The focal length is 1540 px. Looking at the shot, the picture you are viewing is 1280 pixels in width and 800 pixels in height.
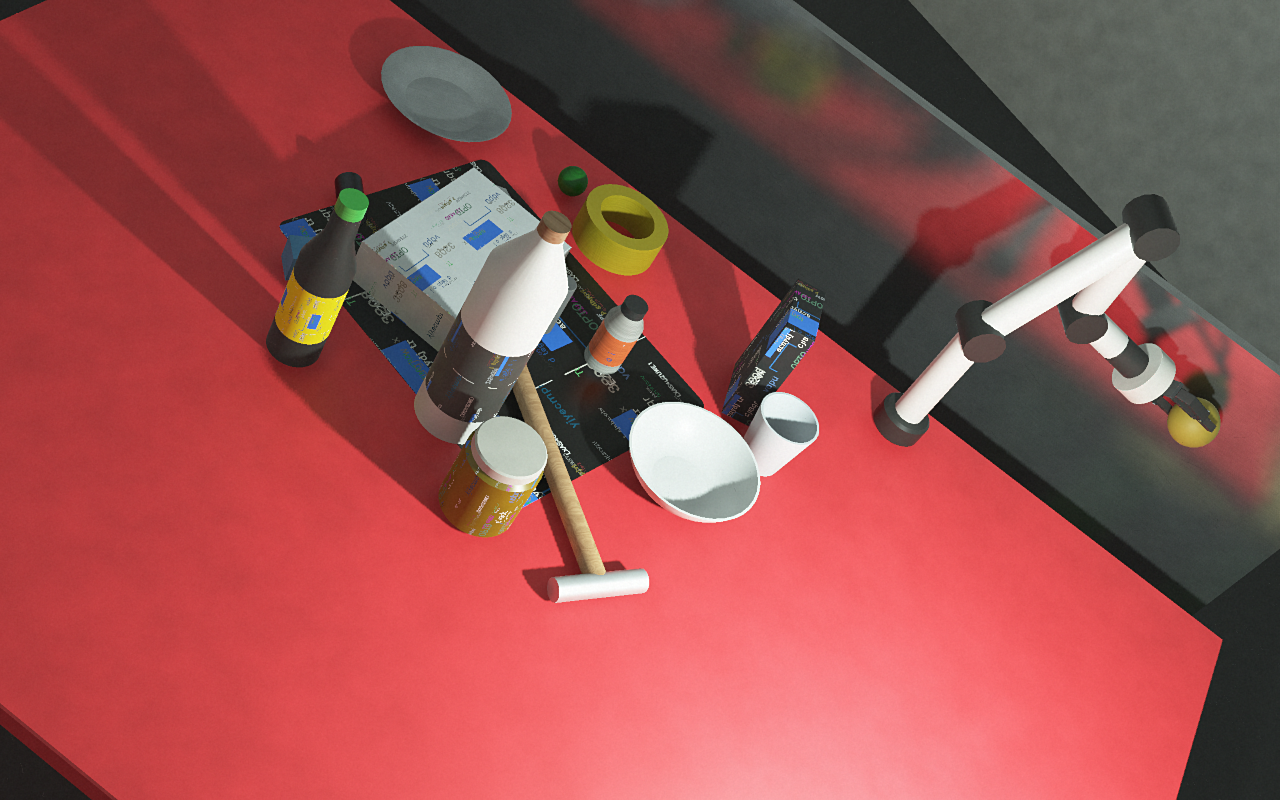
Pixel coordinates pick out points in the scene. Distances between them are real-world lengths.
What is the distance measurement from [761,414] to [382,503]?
468mm

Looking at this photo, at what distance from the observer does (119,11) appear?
74.18 inches

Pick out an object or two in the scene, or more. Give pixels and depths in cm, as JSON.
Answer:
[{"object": "box", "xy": [774, 351], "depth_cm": 181.2}]

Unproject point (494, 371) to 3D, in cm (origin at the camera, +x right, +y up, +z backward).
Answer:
(-15.1, 3.0, -159.7)

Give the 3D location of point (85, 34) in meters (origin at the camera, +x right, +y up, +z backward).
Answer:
(-0.661, 0.436, -1.835)

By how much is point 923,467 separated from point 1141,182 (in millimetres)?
2478

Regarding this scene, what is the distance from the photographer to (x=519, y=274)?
1515mm

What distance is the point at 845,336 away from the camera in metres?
2.27

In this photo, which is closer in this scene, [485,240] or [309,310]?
[309,310]

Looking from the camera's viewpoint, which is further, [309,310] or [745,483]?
[745,483]

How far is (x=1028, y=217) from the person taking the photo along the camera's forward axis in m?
2.03

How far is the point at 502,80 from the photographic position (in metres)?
2.32

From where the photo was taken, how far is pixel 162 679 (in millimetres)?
1375

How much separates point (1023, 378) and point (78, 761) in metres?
1.38

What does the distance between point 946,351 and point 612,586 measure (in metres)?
0.56

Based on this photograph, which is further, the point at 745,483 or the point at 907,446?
the point at 907,446

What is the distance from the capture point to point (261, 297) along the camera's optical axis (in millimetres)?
1699

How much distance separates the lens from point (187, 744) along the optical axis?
4.421 ft
